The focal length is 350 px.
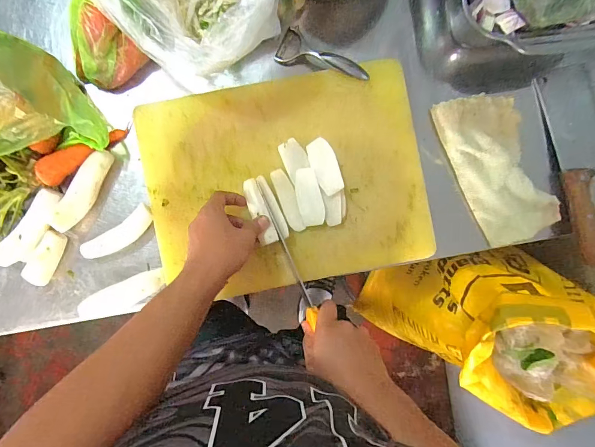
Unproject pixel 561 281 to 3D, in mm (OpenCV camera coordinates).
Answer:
(478, 105, 662)

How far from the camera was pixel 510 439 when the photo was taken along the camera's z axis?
1058 millimetres

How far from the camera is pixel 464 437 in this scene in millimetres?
1275

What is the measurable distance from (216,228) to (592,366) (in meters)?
0.696

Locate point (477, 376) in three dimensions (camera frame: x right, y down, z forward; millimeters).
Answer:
(283, 241, 568)

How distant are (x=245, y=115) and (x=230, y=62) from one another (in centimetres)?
9.9

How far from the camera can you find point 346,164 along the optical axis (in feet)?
1.728

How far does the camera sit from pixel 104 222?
1.658ft

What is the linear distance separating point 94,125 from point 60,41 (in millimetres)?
164

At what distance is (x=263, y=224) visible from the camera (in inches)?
18.44

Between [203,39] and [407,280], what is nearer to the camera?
[203,39]

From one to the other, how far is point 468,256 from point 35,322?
0.731 m

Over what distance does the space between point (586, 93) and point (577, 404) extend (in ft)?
1.736

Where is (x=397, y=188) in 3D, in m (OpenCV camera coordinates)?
(0.147, -0.052, 0.523)

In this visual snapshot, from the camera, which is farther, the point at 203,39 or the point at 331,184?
the point at 331,184

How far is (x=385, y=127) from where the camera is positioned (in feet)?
1.709

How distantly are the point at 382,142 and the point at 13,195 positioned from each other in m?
0.537

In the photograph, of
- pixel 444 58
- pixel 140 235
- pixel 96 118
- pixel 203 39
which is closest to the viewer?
pixel 203 39

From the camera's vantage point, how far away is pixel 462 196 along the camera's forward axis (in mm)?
553

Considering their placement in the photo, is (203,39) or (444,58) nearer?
(203,39)

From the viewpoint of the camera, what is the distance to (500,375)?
59.9cm

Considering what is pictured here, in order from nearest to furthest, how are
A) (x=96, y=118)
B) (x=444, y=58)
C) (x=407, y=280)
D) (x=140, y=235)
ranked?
(x=96, y=118) < (x=140, y=235) < (x=444, y=58) < (x=407, y=280)

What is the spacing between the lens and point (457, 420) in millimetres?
1333
